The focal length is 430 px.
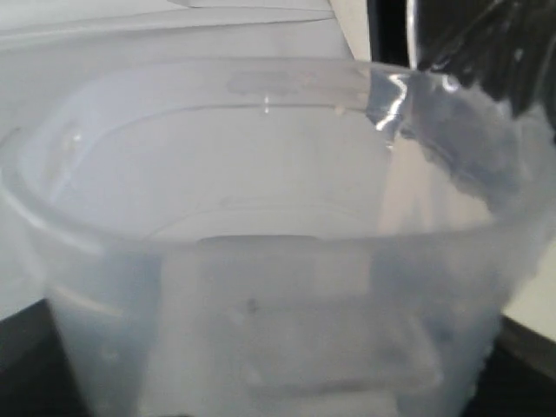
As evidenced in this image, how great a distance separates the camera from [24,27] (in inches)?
38.49

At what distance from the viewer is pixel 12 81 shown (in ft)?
2.789

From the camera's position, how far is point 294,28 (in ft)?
3.091

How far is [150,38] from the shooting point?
0.935m

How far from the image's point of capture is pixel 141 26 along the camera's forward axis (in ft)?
3.160

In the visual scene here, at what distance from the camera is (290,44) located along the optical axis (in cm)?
90.1

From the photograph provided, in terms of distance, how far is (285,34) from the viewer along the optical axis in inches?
36.53

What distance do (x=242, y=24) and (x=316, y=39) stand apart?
174 mm

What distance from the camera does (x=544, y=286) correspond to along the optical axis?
0.996ft

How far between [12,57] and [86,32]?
159 millimetres

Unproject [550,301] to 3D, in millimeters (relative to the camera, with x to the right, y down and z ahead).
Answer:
(189, 78, 298)

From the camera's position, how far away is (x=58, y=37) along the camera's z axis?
0.945 meters

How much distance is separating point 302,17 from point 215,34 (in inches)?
7.84

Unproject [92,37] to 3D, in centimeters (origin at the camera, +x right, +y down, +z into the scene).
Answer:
(-40.1, -32.9, 94.0)

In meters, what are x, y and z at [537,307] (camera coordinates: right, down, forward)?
(0.189, 0.086, 0.313)

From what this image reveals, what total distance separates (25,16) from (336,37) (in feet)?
2.341
